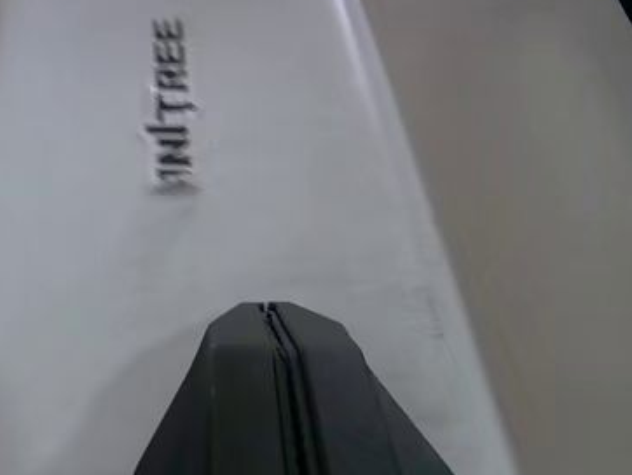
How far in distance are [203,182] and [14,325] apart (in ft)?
0.125

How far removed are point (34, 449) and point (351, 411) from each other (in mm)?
49

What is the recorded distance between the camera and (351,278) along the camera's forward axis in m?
0.106

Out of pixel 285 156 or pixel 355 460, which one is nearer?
pixel 355 460

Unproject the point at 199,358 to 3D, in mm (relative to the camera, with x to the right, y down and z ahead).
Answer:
(-13, 13, 74)

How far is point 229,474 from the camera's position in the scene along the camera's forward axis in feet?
0.195

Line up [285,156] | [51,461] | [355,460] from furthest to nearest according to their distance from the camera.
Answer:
1. [285,156]
2. [51,461]
3. [355,460]

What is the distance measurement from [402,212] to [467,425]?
0.118 ft

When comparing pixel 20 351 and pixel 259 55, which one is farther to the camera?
pixel 259 55

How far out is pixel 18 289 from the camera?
4.16 inches

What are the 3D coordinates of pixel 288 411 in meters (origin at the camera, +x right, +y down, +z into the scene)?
(-0.003, 0.017, 0.067)

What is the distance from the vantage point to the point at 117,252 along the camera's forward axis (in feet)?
0.352

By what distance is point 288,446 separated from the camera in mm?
64

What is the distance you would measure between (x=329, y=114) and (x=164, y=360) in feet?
0.175

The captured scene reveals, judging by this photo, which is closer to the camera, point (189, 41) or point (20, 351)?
point (20, 351)

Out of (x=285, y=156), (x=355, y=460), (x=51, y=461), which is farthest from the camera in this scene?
(x=285, y=156)

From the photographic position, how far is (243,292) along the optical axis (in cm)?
10.3

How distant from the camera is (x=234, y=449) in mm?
61

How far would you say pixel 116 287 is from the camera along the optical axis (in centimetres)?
10.4

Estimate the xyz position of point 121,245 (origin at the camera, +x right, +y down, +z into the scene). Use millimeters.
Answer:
(-31, 1, 108)

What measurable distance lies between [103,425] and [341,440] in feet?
0.136

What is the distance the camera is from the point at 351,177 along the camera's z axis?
117 millimetres
